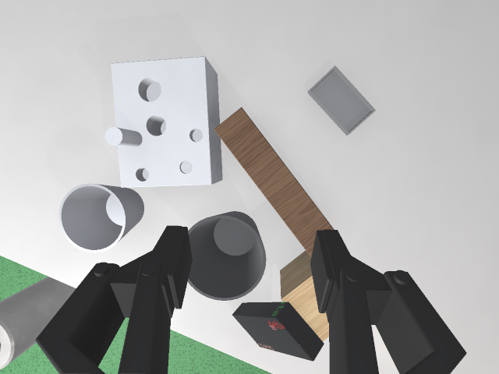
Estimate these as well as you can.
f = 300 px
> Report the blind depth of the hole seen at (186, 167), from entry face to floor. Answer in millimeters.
4
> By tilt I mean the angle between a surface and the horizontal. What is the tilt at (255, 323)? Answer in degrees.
50
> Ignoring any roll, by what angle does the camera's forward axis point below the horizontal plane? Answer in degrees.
83
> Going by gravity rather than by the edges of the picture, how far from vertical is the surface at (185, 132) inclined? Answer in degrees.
89
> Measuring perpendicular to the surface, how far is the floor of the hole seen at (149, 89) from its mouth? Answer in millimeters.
21
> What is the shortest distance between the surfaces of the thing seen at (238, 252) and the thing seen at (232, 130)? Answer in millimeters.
30
